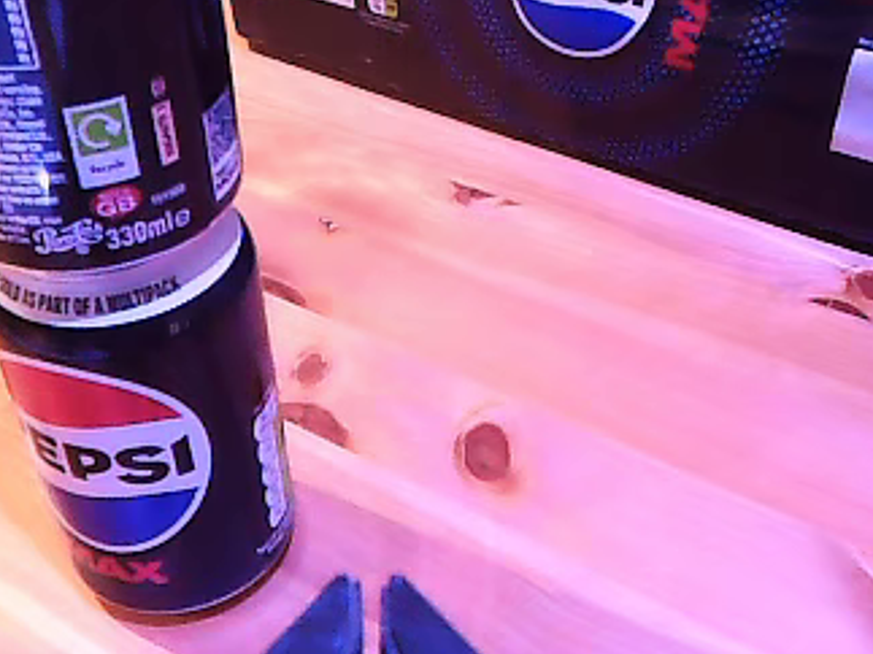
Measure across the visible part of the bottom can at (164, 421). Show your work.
Actual size ~ 6.1 cm
Edges: (31, 450), (277, 397)
Size in the image = sqrt((277 - 31)**2 + (450 - 397)**2) = 252 px
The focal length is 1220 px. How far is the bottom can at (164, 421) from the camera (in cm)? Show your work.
Distance from the camera = focal length * actual size / size in the image = 1220 * 6.1 / 252 = 29.5 cm
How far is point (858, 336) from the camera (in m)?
0.394
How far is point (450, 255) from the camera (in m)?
0.441
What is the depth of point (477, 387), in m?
0.388
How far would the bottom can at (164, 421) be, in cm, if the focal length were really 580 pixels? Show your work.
Distance from the camera = focal length * actual size / size in the image = 580 * 6.1 / 252 = 14.0 cm
